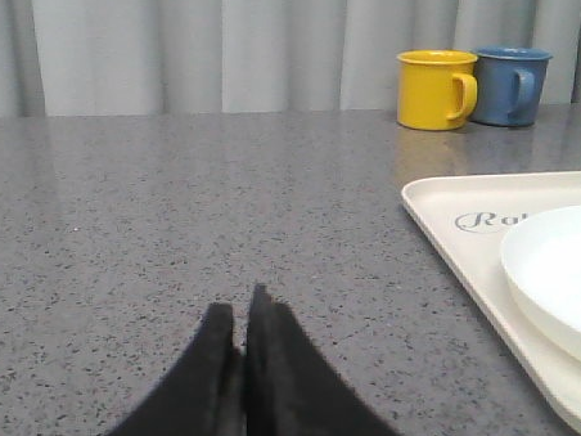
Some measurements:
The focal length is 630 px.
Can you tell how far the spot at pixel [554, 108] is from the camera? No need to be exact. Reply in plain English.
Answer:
I'd say 72 cm.
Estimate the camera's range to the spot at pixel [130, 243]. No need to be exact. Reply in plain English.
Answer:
Approximately 38 cm.
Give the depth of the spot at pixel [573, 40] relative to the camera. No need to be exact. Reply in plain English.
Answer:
Looks like 71 cm.
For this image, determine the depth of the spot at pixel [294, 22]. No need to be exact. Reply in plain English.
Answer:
69 cm, roughly.
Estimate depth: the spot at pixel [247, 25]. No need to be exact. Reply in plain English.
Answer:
Approximately 68 cm.
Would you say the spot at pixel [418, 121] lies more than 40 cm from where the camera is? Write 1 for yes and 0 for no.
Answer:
1
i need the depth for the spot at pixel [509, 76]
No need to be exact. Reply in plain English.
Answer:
I'd say 62 cm.
